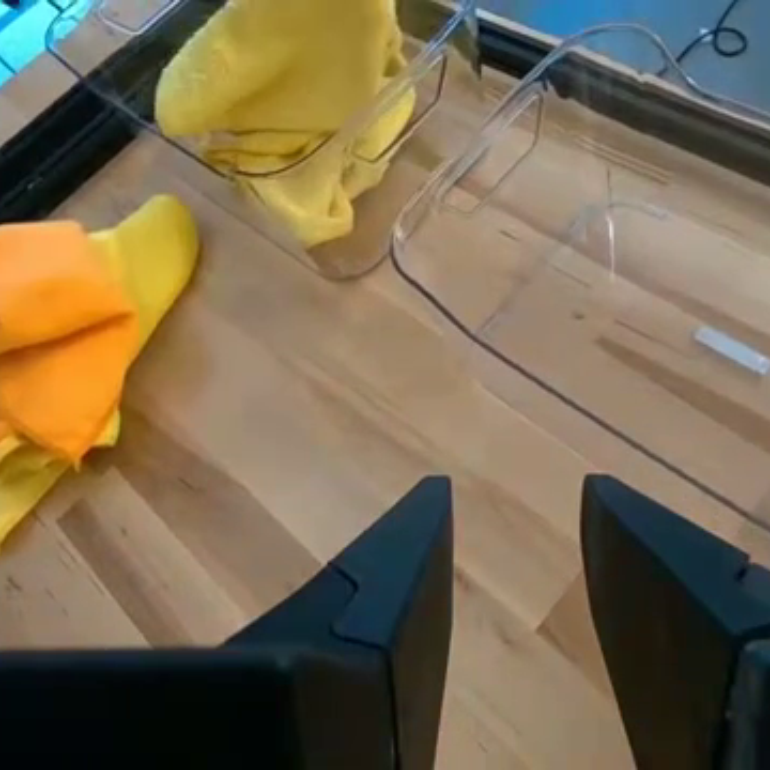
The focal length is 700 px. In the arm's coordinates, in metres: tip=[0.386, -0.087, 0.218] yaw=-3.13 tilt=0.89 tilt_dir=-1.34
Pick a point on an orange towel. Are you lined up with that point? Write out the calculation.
Orange towel: pixel (3, 341)
Where the gripper would land if lowered straight down: (615, 673)
Gap right in the image ≈ -0.306 m
Gap up in the image ≈ 0.165 m
Image right, in the arm's axes = (cos(yaw), sin(yaw)) = (cos(-3.13), sin(-3.13)) = (-1.000, -0.012)
Image up, in the arm's axes = (-sin(yaw), cos(yaw)) = (0.012, -1.000)
Move = gap right * image right + gap up * image up = -0.306 * (-1.000, -0.012) + 0.165 * (0.012, -1.000) = (0.308, -0.161) m
Goal = tip + move = (0.386, -0.087) + (0.308, -0.161) = (0.694, -0.248) m
Length of the move = sqrt(0.308^2 + (-0.161)^2) = 0.348 m
Lined up (within 0.02 m)? 0.348 >= 0.02, so no
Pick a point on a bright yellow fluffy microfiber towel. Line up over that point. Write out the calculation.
Bright yellow fluffy microfiber towel: pixel (287, 63)
Where the gripper would land if lowered straight down: (615, 673)
Gap right in the image ≈ -0.143 m
Gap up in the image ≈ 0.311 m
Image right, in the arm's axes = (cos(yaw), sin(yaw)) = (cos(-3.13), sin(-3.13)) = (-1.000, -0.012)
Image up, in the arm's axes = (-sin(yaw), cos(yaw)) = (0.012, -1.000)
Move = gap right * image right + gap up * image up = -0.143 * (-1.000, -0.012) + 0.311 * (0.012, -1.000) = (0.147, -0.309) m
Goal = tip + move = (0.386, -0.087) + (0.147, -0.309) = (0.533, -0.396) m
Length of the move = sqrt(0.147^2 + (-0.309)^2) = 0.342 m
Lined up before moving (within 0.02 m)? 0.342 >= 0.02, so no
